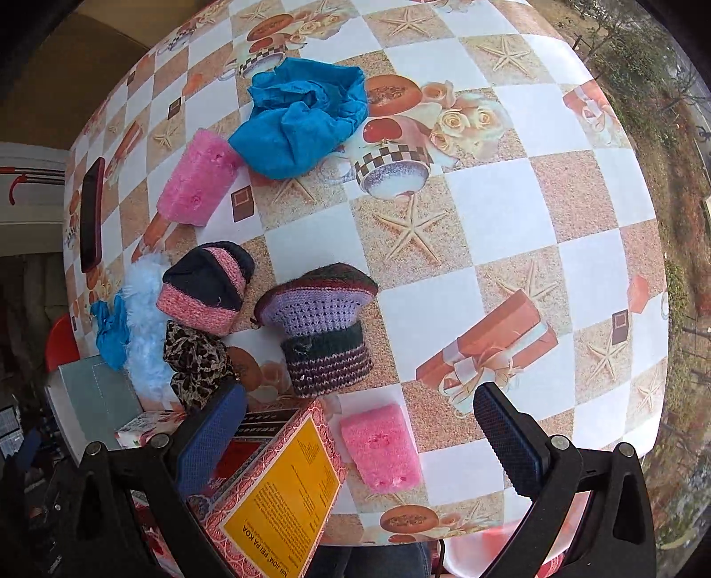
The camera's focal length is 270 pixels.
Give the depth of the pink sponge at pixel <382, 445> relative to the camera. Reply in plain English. The depth of the pink sponge at pixel <382, 445> is 0.169 m.
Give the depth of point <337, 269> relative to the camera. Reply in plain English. The depth of point <337, 269> is 0.153 m.
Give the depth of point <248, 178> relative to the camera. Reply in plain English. The depth of point <248, 178> is 0.184 m.
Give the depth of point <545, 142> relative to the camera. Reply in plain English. The depth of point <545, 142> is 0.137 m.
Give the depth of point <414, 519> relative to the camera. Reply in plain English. The depth of point <414, 519> is 0.188 m.
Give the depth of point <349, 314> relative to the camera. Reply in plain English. The depth of point <349, 314> is 0.150 m.
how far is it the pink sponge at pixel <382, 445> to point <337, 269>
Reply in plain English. A straight line from the pink sponge at pixel <382, 445> to point <337, 269> would be 0.120 m long.
